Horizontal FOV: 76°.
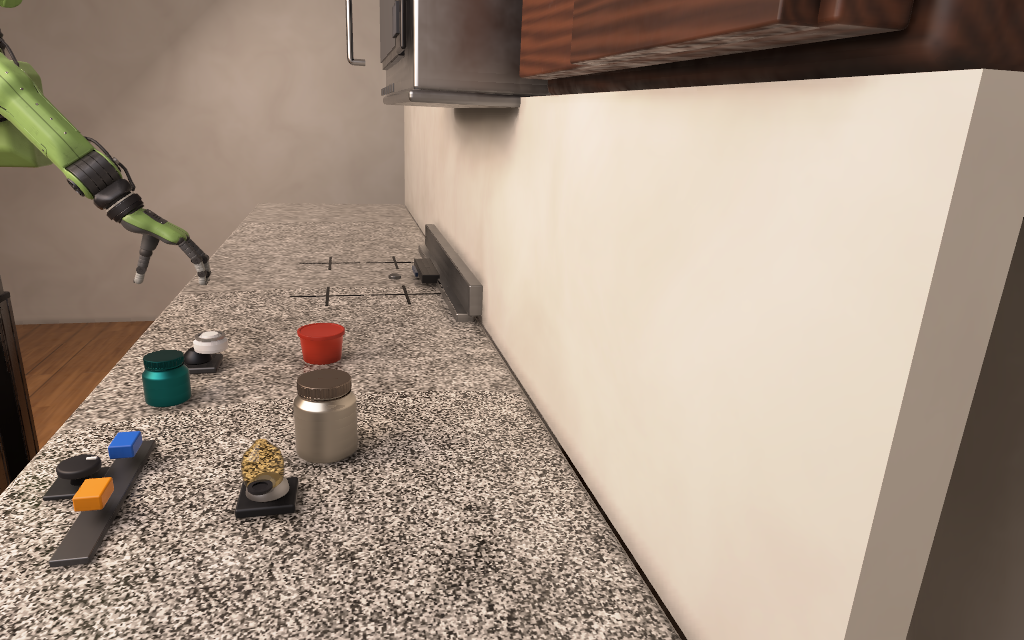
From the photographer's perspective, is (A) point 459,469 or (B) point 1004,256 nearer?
(B) point 1004,256

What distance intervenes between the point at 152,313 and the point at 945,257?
4997 mm

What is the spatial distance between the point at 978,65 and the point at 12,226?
16.969ft

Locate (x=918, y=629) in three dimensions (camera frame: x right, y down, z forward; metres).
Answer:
(0.583, 0.444, 0.933)

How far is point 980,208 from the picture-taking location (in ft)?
1.32

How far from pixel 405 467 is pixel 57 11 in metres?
4.37

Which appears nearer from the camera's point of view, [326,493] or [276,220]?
[326,493]

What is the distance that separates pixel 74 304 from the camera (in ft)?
14.49

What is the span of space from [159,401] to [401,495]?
21.90 inches

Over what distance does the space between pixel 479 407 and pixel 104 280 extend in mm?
4159

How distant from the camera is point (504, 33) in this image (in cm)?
130.8

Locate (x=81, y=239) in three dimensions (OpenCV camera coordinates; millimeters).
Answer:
(-2851, -533, 4310)

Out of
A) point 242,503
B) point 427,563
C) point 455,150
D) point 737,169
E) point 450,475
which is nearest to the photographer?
point 737,169

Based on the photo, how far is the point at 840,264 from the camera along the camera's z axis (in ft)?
1.60

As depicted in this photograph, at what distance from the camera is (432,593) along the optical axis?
783mm

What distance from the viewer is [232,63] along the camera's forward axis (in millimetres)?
4214

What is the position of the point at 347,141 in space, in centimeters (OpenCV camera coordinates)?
(-114.4, -124.1, 452.4)

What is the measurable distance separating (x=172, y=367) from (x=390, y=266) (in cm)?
124.9

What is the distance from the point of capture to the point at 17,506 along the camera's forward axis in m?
0.91

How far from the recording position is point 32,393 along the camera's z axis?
3.38 m

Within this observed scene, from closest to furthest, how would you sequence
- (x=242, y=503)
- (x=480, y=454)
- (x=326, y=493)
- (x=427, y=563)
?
(x=427, y=563), (x=242, y=503), (x=326, y=493), (x=480, y=454)

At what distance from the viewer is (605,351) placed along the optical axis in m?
0.94
